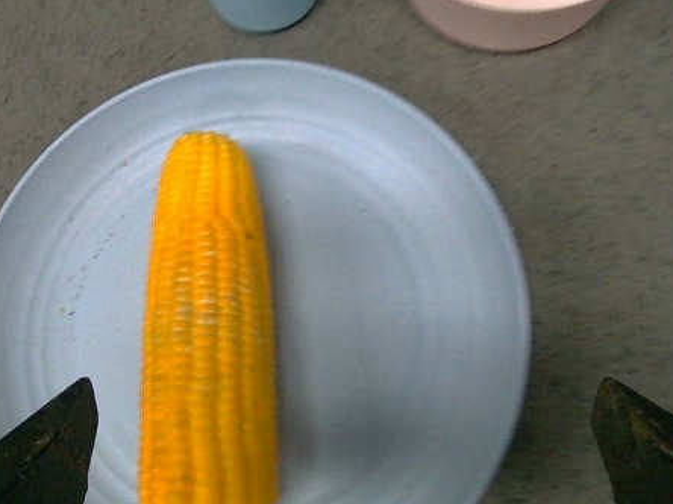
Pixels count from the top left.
(1) Which vertical direction in the image is the corn located at 209,456 from the plate located at 405,326? Answer up or down.
Solution: Down.
(2) Is the gripper positioned right of where the plate located at 405,326 is? Return a boolean.
Solution: False
(3) The plate located at 405,326 doesn't move. Which way, right or left, does the corn located at 209,456 need to travel in the image to reach it?
Solution: Right.
